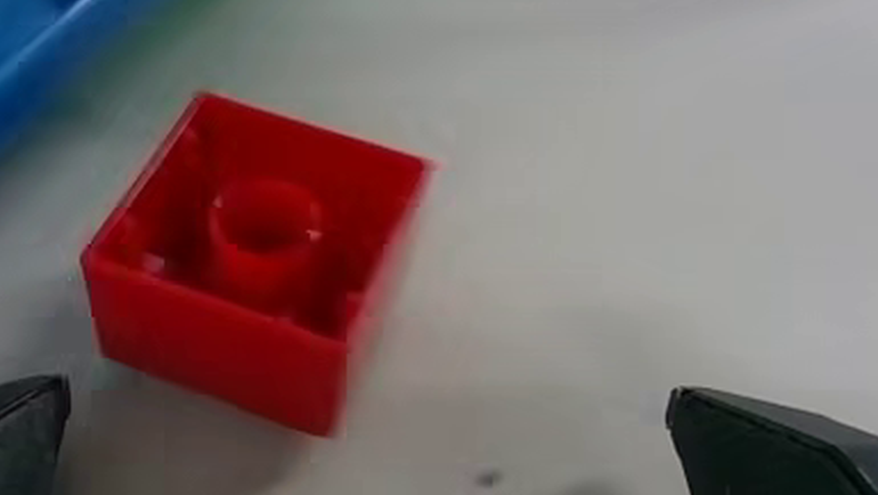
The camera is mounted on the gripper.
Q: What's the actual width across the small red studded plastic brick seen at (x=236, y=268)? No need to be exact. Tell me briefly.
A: It's about 3 cm across.
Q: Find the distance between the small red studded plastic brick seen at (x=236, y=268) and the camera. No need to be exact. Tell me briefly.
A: The depth is 11 cm.
